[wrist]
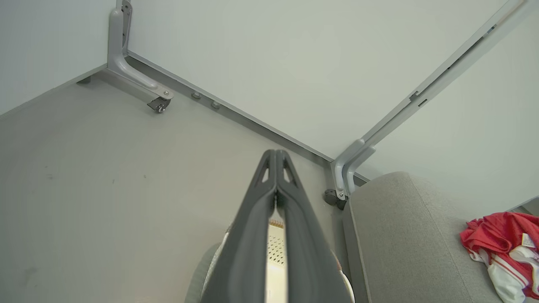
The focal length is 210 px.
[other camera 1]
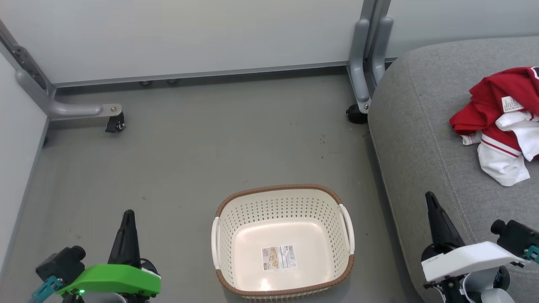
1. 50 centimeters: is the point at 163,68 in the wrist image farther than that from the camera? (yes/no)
yes
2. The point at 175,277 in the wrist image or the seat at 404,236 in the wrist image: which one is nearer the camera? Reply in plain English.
Depth-wise, of the point at 175,277 in the wrist image and the seat at 404,236 in the wrist image, the nearer is the point at 175,277 in the wrist image.
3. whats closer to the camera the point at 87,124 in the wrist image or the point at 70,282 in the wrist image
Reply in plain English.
Comparing the point at 87,124 in the wrist image and the point at 70,282 in the wrist image, the smaller distance from the camera belongs to the point at 70,282 in the wrist image.
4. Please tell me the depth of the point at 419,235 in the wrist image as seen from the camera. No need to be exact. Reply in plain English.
The camera sees the point at 419,235 in the wrist image at a depth of 49 centimeters.
